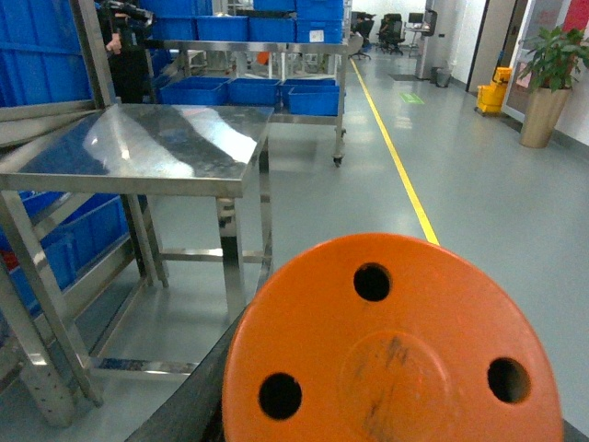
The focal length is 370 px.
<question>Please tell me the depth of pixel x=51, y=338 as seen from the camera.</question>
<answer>113.4 cm.</answer>
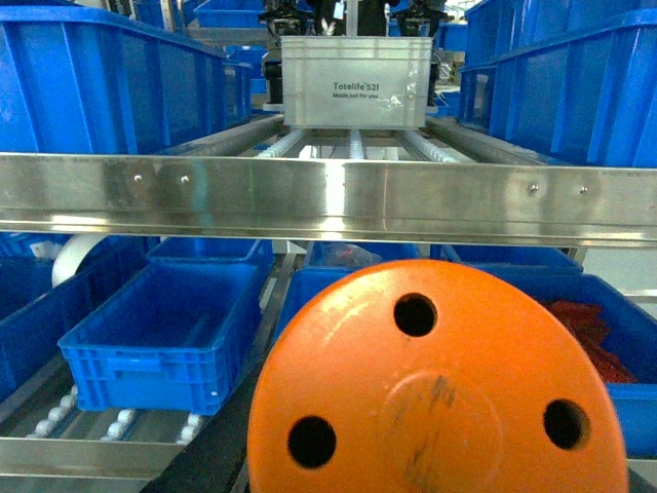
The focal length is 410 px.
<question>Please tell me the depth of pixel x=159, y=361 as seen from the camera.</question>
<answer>77.8 cm.</answer>
